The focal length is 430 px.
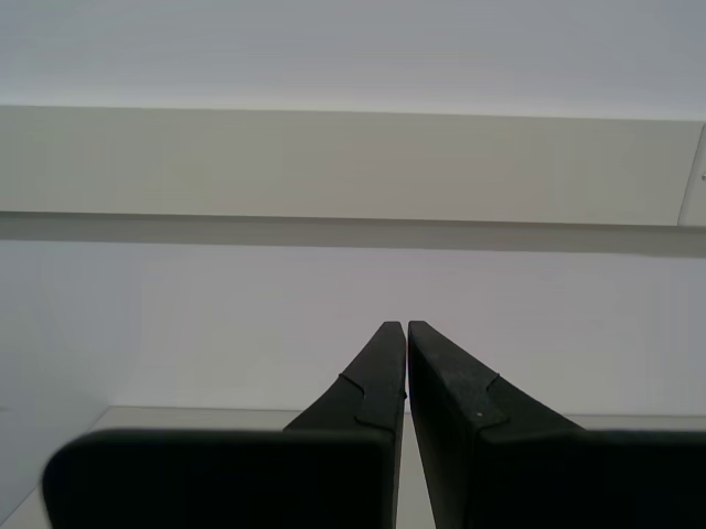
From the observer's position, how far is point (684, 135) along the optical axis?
51.9 cm

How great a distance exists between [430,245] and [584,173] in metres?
0.206

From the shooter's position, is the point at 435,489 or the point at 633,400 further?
the point at 633,400

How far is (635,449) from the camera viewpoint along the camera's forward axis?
0.112ft

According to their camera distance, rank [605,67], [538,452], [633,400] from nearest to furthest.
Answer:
[538,452] → [605,67] → [633,400]

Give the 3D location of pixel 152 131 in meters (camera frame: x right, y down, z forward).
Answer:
(-0.232, -0.153, 0.481)

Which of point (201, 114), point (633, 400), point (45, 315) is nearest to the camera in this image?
point (201, 114)

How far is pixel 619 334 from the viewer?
2.130ft

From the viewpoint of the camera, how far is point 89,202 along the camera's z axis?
19.94 inches

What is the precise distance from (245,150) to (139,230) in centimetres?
19.1

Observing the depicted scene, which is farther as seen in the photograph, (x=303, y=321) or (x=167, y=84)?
(x=303, y=321)

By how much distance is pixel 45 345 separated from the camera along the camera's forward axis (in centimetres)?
60.7

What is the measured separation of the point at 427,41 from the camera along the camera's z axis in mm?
500

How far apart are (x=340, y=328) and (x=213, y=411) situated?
23.0 centimetres

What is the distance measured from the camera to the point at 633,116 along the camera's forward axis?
0.530 m

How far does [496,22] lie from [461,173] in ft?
0.577

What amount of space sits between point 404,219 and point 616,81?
0.306 metres

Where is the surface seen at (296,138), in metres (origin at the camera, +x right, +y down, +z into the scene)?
(-0.074, -0.148, 0.492)

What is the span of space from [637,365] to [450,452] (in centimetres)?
73.7

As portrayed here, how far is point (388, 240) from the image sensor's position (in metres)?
0.586

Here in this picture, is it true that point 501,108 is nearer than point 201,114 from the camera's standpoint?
No

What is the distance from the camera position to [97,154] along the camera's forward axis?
0.487 meters

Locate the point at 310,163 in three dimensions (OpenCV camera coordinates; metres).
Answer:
(-0.059, -0.121, 0.503)
